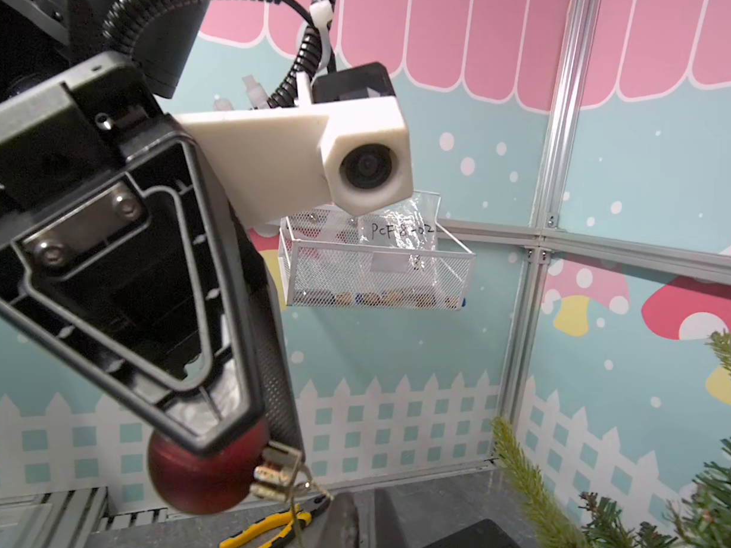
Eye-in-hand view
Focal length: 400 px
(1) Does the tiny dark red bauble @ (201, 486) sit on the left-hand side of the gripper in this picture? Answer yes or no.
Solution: Yes.
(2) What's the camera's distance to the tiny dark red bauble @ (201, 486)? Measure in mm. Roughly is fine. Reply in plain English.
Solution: It's 90 millimeters away.
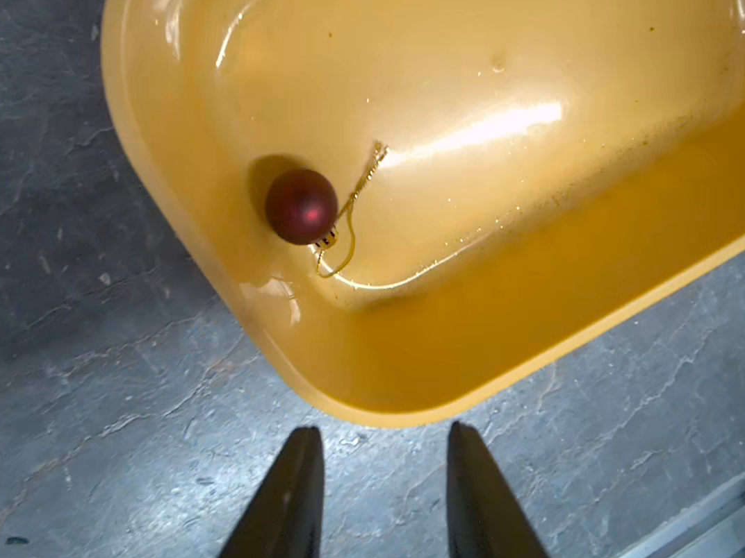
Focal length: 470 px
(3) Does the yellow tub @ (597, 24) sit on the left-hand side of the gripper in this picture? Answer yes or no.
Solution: No.
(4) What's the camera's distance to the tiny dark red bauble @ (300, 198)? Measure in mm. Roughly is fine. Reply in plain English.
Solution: It's 172 millimeters away.
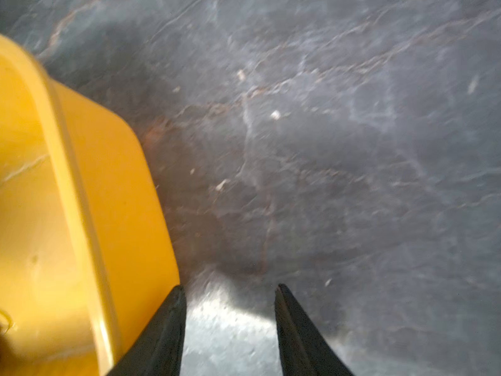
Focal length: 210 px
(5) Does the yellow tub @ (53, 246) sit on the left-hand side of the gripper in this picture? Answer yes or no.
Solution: Yes.
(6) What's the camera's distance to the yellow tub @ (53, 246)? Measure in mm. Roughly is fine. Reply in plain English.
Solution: It's 149 millimeters away.
